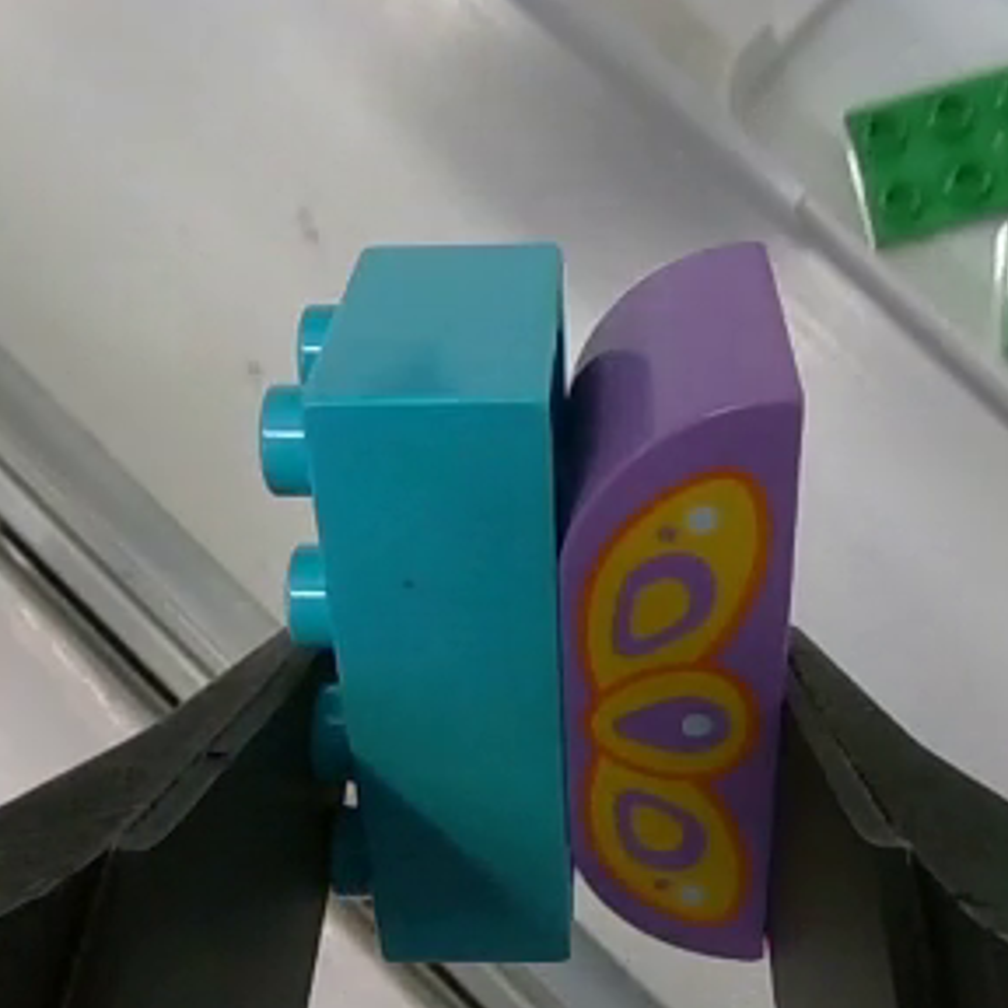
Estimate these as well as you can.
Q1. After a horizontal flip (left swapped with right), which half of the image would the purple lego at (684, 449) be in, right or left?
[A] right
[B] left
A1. B

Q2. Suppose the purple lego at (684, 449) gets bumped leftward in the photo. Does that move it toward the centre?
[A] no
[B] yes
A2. B

